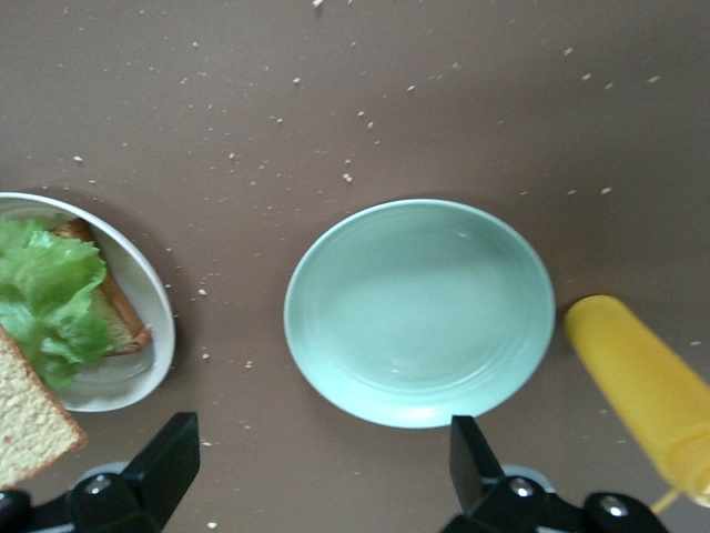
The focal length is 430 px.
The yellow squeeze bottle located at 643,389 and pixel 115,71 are 15.2 inches apart.
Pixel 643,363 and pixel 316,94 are 10.4 inches apart.
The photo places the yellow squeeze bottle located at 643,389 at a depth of 9.7 inches.
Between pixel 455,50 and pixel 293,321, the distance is 8.5 inches.
